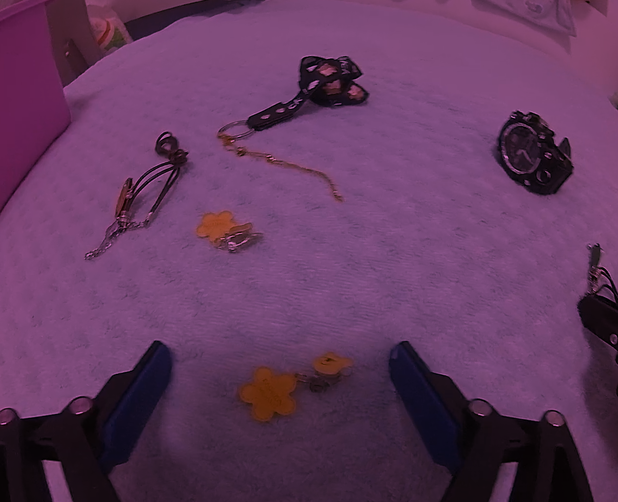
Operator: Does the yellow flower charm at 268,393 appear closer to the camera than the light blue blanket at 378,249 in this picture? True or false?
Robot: true
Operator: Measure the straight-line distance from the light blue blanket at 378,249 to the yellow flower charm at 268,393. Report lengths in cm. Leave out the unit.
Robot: 8.0
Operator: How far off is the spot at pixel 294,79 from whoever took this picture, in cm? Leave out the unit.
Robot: 26.6
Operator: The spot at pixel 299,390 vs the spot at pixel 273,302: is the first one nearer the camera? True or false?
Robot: true
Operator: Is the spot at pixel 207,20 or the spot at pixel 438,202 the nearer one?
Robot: spot at pixel 438,202
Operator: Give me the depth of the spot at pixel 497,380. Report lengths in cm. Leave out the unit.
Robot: 9.8
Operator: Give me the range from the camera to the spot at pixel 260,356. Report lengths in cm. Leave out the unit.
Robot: 10.6
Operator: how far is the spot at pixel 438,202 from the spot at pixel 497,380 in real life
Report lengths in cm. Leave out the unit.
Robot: 9.9
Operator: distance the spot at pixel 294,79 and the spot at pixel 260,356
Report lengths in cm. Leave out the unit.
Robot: 26.6
